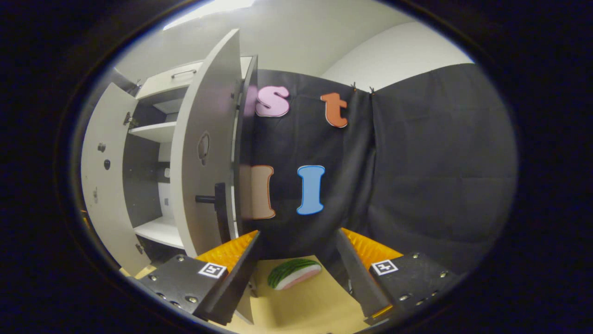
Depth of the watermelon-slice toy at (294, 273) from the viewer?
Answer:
About 48.8 centimetres.
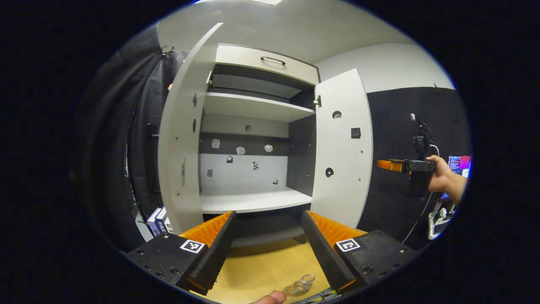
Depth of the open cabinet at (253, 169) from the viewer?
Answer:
About 70.7 centimetres.
